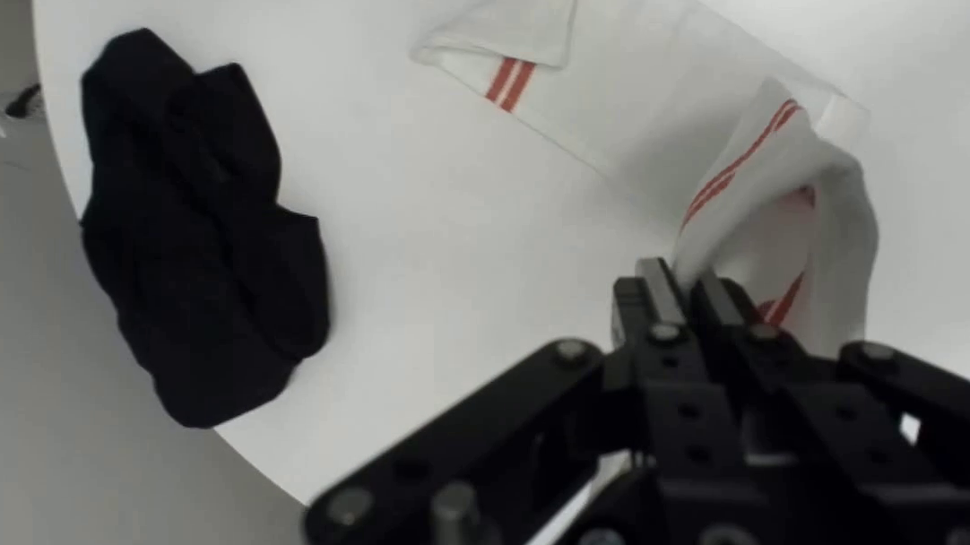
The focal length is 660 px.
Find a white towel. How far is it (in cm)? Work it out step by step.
Pixel: (614, 64)
Endpoints: (635, 198), (742, 30)
Span in pixels = √((742 - 635)² + (198 - 30)²) = 199 px
Actual span ≈ 14.7 cm
Depth = focal length × actual span / span in pixels = 660 × 14.7 / 199 = 48.8 cm
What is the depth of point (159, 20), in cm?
60.1
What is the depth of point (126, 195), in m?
0.612
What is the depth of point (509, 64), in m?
0.522
